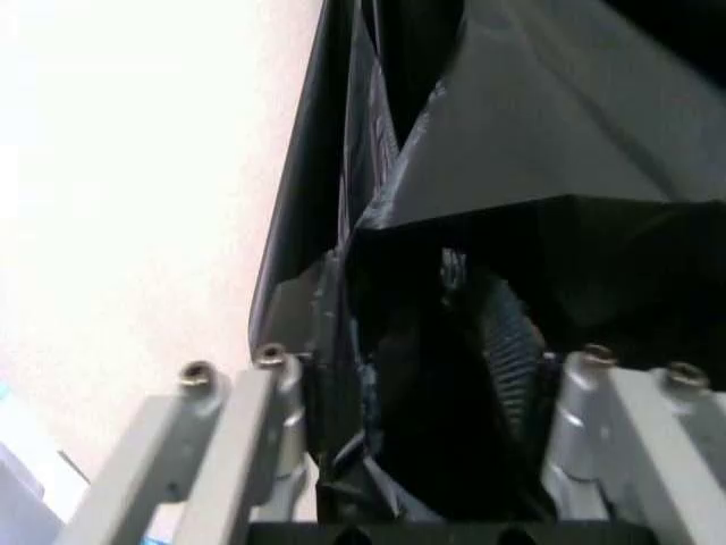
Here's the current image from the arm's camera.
farthest of the spot at (331, 144) and the spot at (238, 281) ... The spot at (238, 281).
farthest of the spot at (231, 152) and the spot at (104, 235) ... The spot at (104, 235).
farthest of the spot at (51, 221) and the spot at (288, 115) ... The spot at (51, 221).
line length the spot at (331, 144) to the spot at (226, 365) ... 221 mm.
range to the spot at (226, 365) ... 335 mm.
